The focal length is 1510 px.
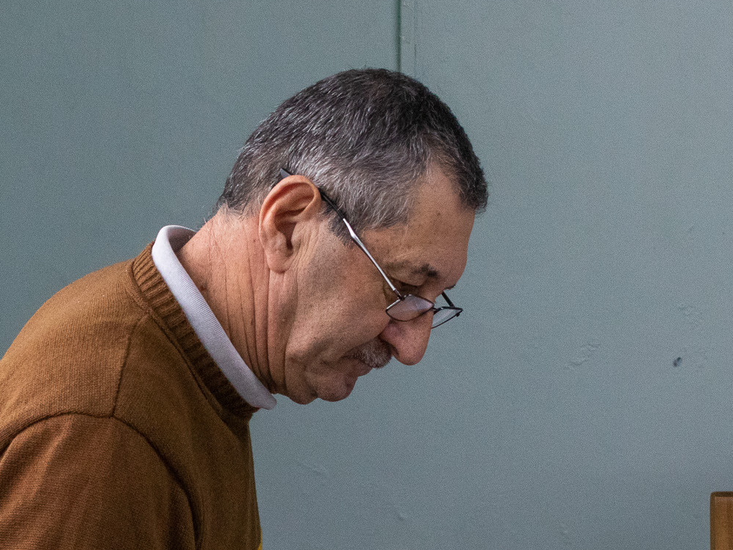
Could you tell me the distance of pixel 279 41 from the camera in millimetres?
2690

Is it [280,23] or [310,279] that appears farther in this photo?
[280,23]

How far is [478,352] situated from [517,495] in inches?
10.6

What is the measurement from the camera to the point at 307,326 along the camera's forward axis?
4.63ft

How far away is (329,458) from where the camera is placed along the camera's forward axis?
8.92ft

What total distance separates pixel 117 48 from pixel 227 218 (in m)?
1.31

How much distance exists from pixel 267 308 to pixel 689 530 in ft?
5.25

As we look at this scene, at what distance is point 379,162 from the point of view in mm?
1386

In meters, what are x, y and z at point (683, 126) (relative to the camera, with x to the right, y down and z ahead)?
(0.56, -0.26, 2.77)

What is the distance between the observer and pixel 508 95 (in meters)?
2.73

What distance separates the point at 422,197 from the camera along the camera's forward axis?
4.58 ft

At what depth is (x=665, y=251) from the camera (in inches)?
109

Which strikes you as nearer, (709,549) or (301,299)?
(301,299)

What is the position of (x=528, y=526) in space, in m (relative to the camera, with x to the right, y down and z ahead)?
(0.29, 0.46, 2.77)

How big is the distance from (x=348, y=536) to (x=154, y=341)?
147 centimetres

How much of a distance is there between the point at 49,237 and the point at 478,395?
822 mm

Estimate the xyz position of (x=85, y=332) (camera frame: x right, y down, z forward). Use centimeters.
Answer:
(-25, 5, 131)

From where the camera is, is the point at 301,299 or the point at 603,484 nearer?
the point at 301,299

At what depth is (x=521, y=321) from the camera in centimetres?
275

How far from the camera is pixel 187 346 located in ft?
4.49

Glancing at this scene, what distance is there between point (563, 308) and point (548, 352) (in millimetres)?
84
